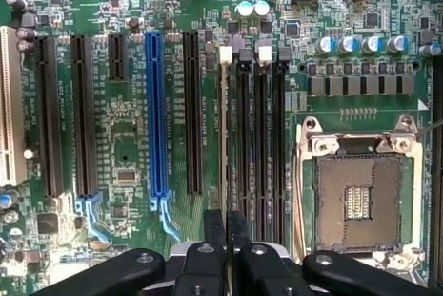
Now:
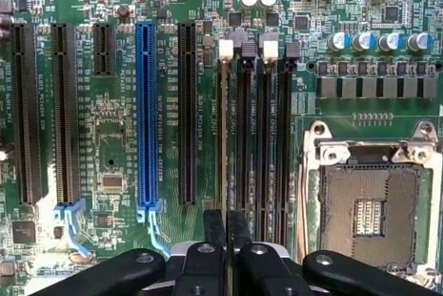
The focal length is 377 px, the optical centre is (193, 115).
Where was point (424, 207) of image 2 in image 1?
[407, 192]
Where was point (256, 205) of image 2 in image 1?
[256, 194]
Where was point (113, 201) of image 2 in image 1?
[128, 194]
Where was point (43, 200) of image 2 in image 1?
[64, 193]
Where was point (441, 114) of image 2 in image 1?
[419, 108]
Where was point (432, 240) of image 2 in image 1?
[416, 221]
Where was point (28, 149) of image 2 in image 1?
[51, 147]
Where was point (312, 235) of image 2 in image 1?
[308, 219]
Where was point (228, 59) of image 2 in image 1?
[227, 63]
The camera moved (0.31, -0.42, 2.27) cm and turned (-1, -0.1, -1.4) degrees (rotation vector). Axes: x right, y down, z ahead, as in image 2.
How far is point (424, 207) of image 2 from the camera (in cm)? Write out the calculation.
Match in image 1: (407, 192)
Lens distortion: small
With the camera's turn undone = (407, 192) rotated by (1, 0.1, 1.4) degrees = (405, 190)
Shift in x = 405 − 424 = -19 px
Pixels from centre = 405 − 193 = 212 px
Depth = (focal length × move right − pixels from centre × move ahead) ÷ shift = (377 × 0.31 − 212 × 2.27) ÷ (-19) = (116.87 − 481.24) ÷ (-19) = -364.37 ÷ (-19) = 19.2 cm
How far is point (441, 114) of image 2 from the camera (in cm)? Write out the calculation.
Match in image 1: (419, 108)
Lens distortion: small
With the camera's turn undone = (419, 108) rotated by (1, 0.1, 1.4) degrees = (420, 107)
Shift in x = 420 − 441 = -21 px
Pixels from centre = 420 − 193 = 227 px
Depth = (focal length × move right − pixels from centre × move ahead) ÷ shift = (377 × 0.31 − 227 × 2.27) ÷ (-21) = (116.87 − 515.29) ÷ (-21) = -398.42 ÷ (-21) = 19.0 cm
